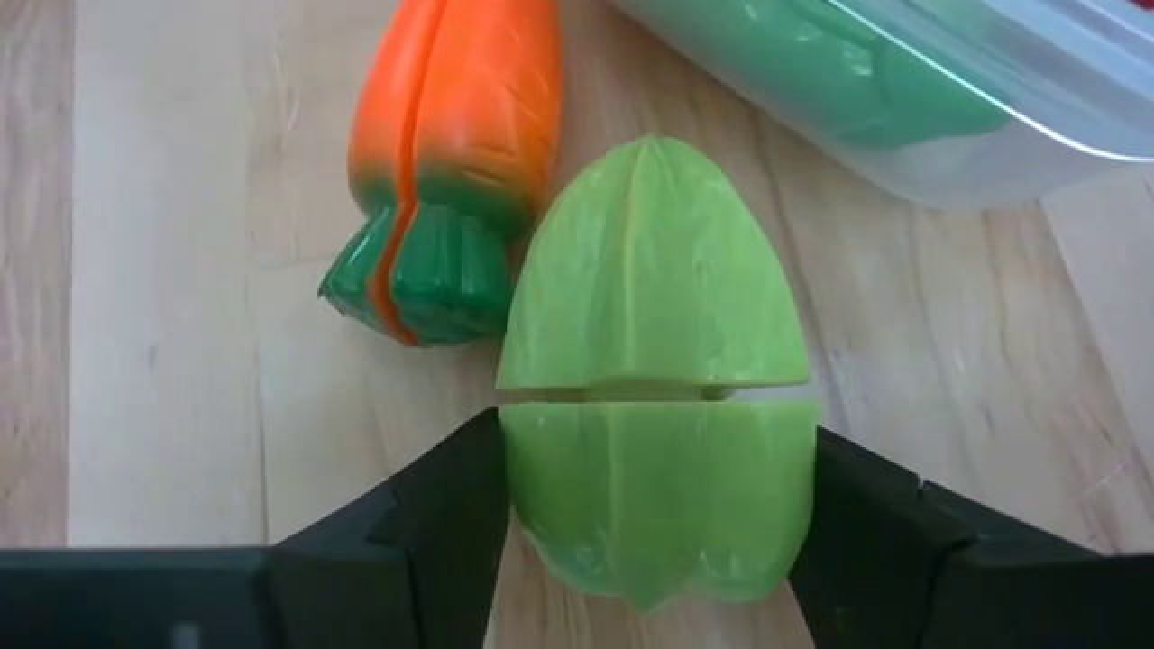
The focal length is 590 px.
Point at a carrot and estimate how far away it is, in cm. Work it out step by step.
Location: (442, 154)
Opposite edges: (348, 146), (551, 186)
Size in the image = sqrt((551 - 348)**2 + (186 - 146)**2) = 207 px
Real size ~ 3.7 cm
Distance from the camera = focal length * real size / size in the image = 590 * 3.7 / 207 = 10.5 cm
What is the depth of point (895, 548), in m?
0.07
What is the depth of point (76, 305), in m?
0.14
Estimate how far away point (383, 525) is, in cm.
6.3
